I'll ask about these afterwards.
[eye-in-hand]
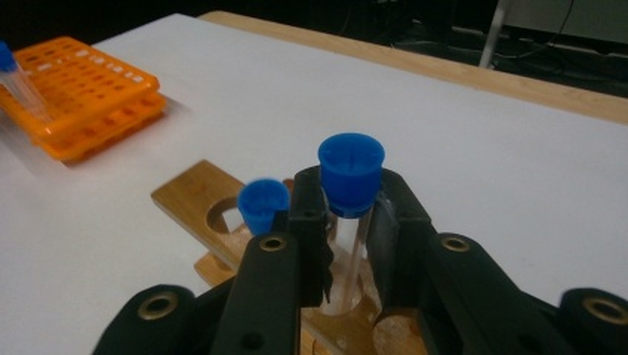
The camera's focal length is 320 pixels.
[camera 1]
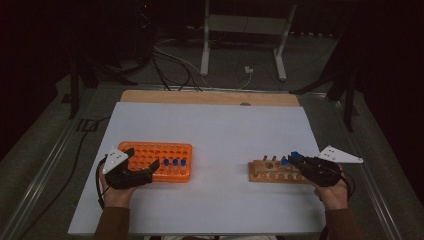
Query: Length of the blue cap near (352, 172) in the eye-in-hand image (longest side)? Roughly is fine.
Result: about 2 centimeters
